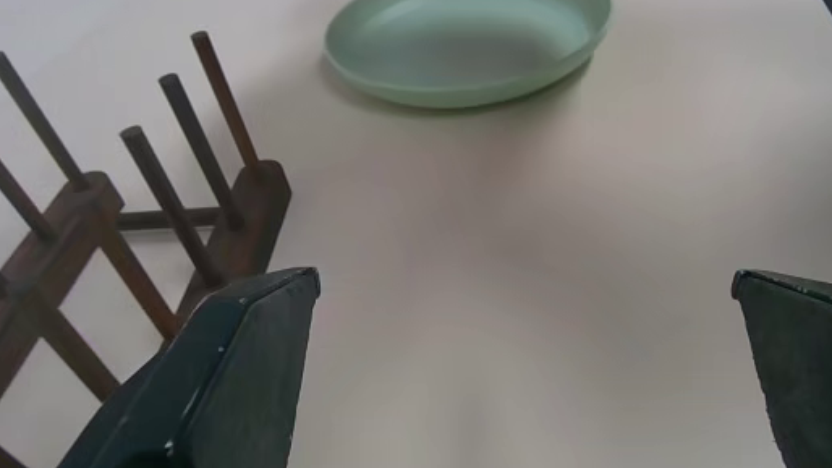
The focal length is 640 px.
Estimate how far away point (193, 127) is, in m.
0.261
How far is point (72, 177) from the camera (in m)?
0.321
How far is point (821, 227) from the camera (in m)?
0.278
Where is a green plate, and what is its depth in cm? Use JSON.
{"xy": [470, 29], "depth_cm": 44.4}
